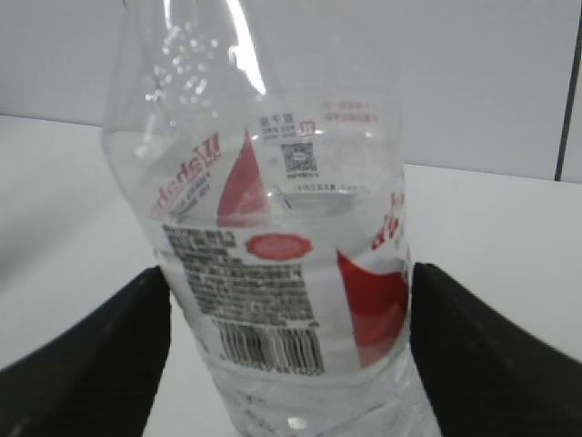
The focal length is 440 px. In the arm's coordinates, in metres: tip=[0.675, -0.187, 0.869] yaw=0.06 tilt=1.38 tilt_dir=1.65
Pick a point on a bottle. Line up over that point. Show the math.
Bottle: at (272, 272)
Spot straight below the gripper: below the picture
Error right in the picture ~ -0.003 m
Error up in the picture ~ -0.013 m (measured parallel to the ground, though from here the point appears above the landing spot)
Picture right, in the arm's axes = (cos(yaw), sin(yaw)) = (cos(0.06), sin(0.06)) = (0.998, 0.060)
Picture up, in the arm's axes = (-sin(yaw), cos(yaw)) = (-0.060, 0.998)
Move = error right * picture right + error up * picture up = -0.003 * (0.998, 0.060) + (-0.013) * (-0.060, 0.998) = (-0.002, -0.013) m
New position = tip + move = (0.675, -0.187) + (-0.002, -0.013) = (0.673, -0.200) m
Distance to move = sqrt((-0.002)**2 + (-0.013)**2) = 0.013 m
Lined up already (within 0.02 m)? 0.013 < 0.02, so yes
